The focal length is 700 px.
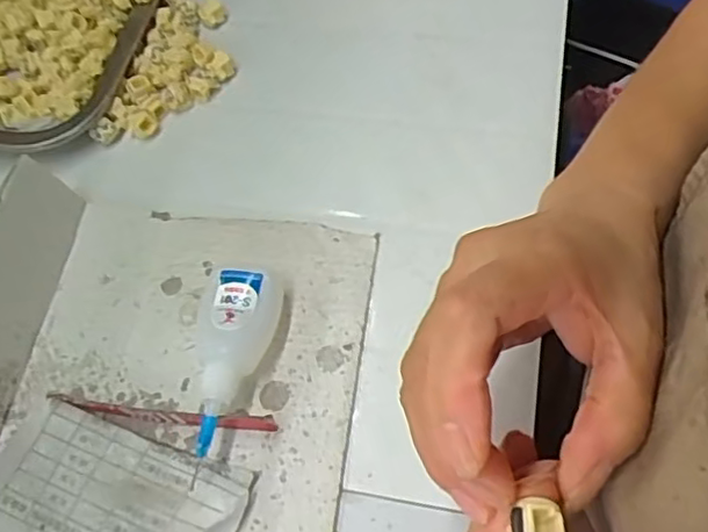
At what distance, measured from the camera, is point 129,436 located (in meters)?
0.307

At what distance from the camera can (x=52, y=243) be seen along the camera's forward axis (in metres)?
0.358

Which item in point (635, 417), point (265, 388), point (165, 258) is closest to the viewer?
point (635, 417)

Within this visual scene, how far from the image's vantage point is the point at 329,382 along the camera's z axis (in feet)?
1.027

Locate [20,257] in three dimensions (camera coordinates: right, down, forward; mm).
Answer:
(-167, -4, 351)

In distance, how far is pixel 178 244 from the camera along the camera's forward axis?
357 millimetres

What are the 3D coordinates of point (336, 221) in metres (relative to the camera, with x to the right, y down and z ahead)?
(-0.009, -0.023, 0.356)

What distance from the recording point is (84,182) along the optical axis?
1.242 feet

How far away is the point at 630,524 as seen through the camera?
7.93 inches

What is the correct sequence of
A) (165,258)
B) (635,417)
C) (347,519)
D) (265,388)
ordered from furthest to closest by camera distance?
1. (165,258)
2. (265,388)
3. (347,519)
4. (635,417)

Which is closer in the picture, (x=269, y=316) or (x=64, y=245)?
(x=269, y=316)

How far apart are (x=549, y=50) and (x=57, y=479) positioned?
335mm

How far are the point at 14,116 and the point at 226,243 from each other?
0.151 meters

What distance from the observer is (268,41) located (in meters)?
0.426

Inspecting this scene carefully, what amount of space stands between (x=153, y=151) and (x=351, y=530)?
231 mm

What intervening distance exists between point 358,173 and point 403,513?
0.173m

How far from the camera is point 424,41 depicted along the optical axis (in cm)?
41.2

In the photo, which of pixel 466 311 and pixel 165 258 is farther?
pixel 165 258

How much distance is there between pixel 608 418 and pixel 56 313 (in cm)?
25.7

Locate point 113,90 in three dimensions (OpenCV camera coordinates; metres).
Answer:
(-0.137, -0.100, 0.399)

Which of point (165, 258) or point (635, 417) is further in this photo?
point (165, 258)

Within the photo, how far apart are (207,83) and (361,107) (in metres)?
0.090

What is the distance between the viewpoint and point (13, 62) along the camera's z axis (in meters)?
0.427
